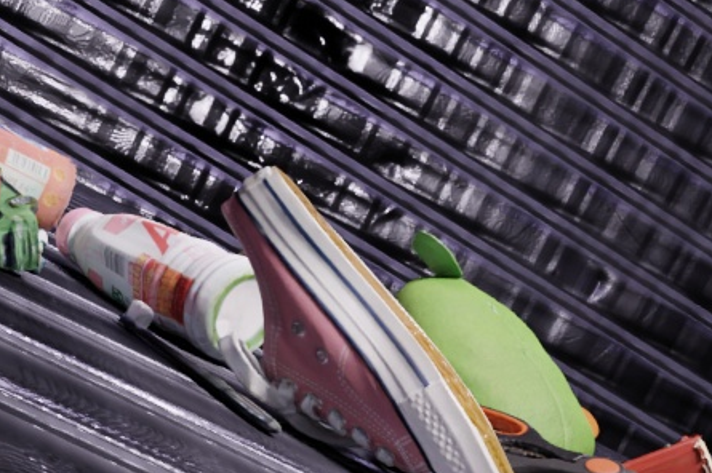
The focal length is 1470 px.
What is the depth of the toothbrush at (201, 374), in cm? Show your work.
Edges: (125, 307), (271, 434)
True span parallel to the image plane ≈ 10.7 cm
Span in the image = √((271 − 125)² + (434 − 307)²) = 194 px
Depth = focal length × true span ÷ span in the image = 1470 × 10.7 ÷ 194 = 81.1 cm
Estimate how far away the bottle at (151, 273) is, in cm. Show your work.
Edges: (60, 219), (263, 339)
True span parallel to the image plane ≈ 16.1 cm
Span in the image = √((263 − 60)² + (339 − 219)²) = 236 px
Depth = focal length × true span ÷ span in the image = 1470 × 16.1 ÷ 236 = 100.3 cm
